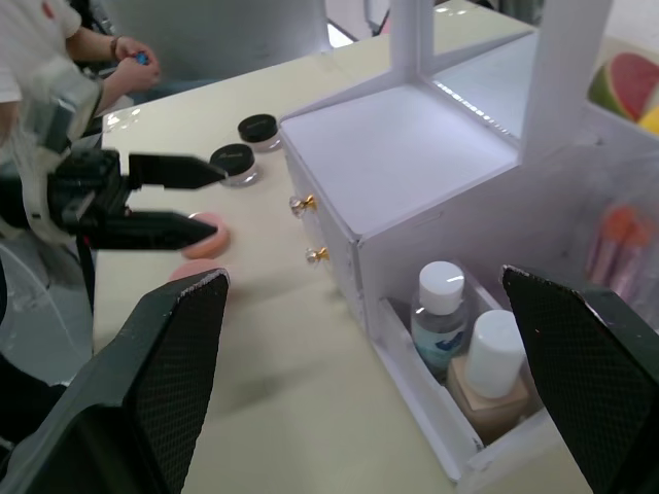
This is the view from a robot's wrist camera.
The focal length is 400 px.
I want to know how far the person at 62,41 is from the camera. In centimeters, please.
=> 64.2 centimetres
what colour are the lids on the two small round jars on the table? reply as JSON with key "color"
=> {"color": "black"}
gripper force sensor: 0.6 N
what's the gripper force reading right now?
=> 0.6 N
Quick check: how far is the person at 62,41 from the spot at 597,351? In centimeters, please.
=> 82.2 centimetres
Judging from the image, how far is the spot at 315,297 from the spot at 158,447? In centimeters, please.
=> 29.5 centimetres
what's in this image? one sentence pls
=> A wrist-camera view of a pale tabletop with a white organizer holding small bottles, some small round containers next to it, and black gripper fingers in view.
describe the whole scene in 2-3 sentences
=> A white organizer with small knobbed drawers and a mirror sits on a cream table, with two white-capped bottles in its side compartment. Two black-lidded jars and two round pink items lie on the table beside it. Black gripper fingers reach in from the edges, another dark gripper is at the left, and a person is partly visible at the top left.
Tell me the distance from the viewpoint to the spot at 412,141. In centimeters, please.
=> 28.9 centimetres
